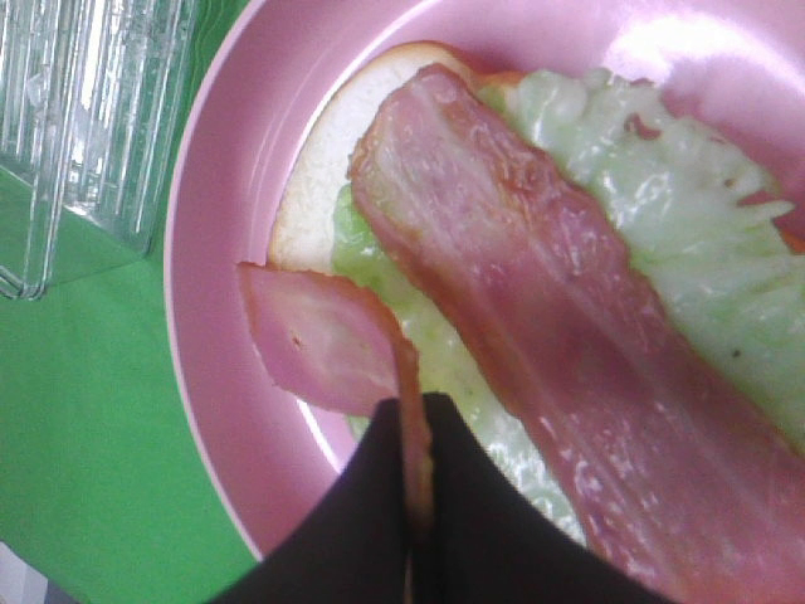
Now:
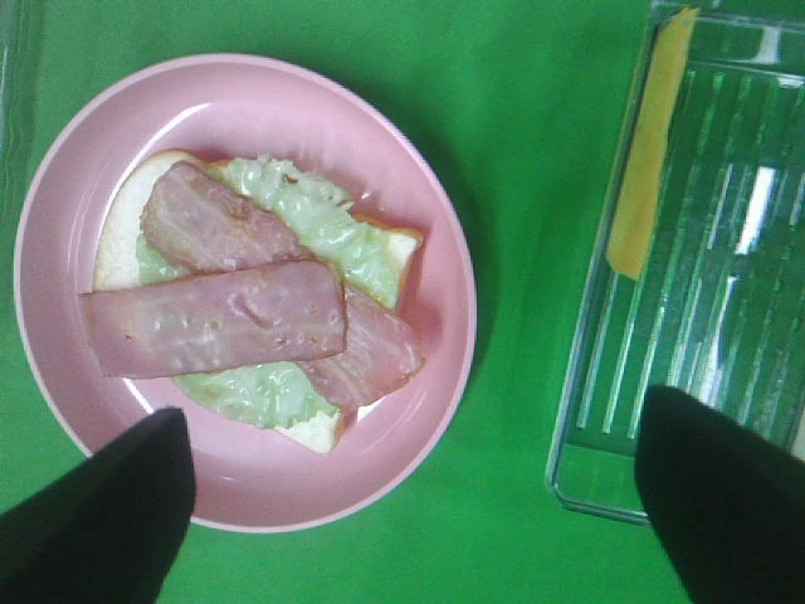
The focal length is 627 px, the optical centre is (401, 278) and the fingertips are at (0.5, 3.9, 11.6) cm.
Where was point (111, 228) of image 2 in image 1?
[306, 165]
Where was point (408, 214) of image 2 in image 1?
out of view
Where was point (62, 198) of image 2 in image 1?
[249, 104]
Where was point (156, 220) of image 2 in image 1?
[374, 167]
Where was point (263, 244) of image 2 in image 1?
[552, 250]
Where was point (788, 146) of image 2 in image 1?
out of view
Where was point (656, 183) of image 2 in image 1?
out of view
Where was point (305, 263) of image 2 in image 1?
[623, 319]
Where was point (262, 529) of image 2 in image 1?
out of view
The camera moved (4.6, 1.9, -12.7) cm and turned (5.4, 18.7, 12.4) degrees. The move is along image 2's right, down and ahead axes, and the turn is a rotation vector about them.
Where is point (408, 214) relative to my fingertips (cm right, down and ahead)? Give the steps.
Match in image 1: out of view, so can't triangulate
Depth by eye: about 27.7 cm
Right of the camera = (x - centre x) * depth / focal length = (408 - 401) * 27.7 / 627 = 0.3 cm
Down from the camera = (y - centre y) * depth / focal length = (214 - 278) * 27.7 / 627 = -2.8 cm
From the fingertips = (right, down, depth) - fingertips = (0.3, -2.8, 27.7) - (0.5, 3.9, 11.6) = (-0.2, -6.7, 16.1) cm
Between the fingers? no
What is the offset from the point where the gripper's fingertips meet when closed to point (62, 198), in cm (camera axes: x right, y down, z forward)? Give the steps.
Match in image 1: (249, 104)
Lens distortion: small
Without the rotation = (249, 104) rotated by (-5.4, -18.7, -12.4) degrees = (-23, 210)
Parallax in x = -23 - 62 = -85 px
Pixels from centre = -23 - 401 = -424 px
Depth = (focal length * move right - pixels from centre * move ahead) / parallax = (627 * 4.6 - (-424) * (-12.7)) / (-85) = (2884.2 - 5384.8) / (-85) = -2500.6 / (-85) = 29.4 cm
Right of the camera: about -15.7 cm
Down from the camera: about -3.7 cm
From the fingertips = (right, down, depth) - fingertips = (-15.7, -3.7, 29.4) - (0.5, 3.9, 11.6) = (-16.2, -7.6, 17.8) cm
Between the fingers? no
